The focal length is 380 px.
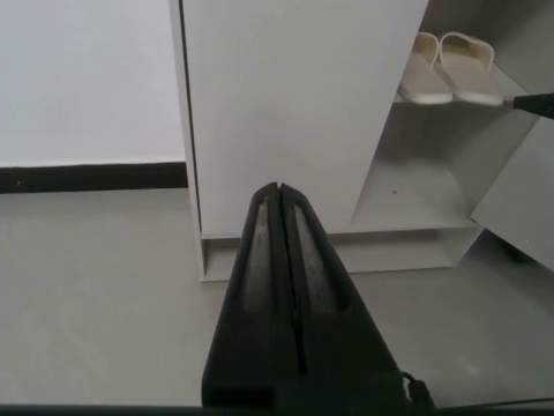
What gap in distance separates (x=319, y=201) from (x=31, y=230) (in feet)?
1.702

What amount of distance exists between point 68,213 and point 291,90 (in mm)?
514

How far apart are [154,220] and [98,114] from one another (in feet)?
0.676

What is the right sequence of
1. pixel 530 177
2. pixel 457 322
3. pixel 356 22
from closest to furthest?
pixel 356 22, pixel 530 177, pixel 457 322

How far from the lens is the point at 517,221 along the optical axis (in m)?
0.548

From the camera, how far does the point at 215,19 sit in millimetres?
319

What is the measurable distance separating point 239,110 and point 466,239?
0.462 metres

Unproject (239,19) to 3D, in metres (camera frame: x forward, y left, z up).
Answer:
(0.323, 0.033, 0.163)

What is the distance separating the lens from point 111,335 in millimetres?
549

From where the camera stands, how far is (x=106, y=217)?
675 millimetres

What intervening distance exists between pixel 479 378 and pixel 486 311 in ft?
0.400

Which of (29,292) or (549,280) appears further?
(549,280)

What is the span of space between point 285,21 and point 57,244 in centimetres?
54.6

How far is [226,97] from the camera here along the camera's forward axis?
37.4 cm

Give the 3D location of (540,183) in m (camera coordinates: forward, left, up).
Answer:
(0.505, -0.336, 0.032)

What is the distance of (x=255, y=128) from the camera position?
1.338ft

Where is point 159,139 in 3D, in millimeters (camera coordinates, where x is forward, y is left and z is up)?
(661, 212, 124)

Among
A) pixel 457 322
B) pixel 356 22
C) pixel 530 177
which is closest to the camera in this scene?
pixel 356 22

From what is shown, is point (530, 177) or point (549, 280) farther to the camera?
point (549, 280)

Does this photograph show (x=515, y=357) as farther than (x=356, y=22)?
Yes

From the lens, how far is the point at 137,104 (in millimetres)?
610

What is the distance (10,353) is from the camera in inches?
20.33

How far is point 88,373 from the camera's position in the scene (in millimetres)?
511
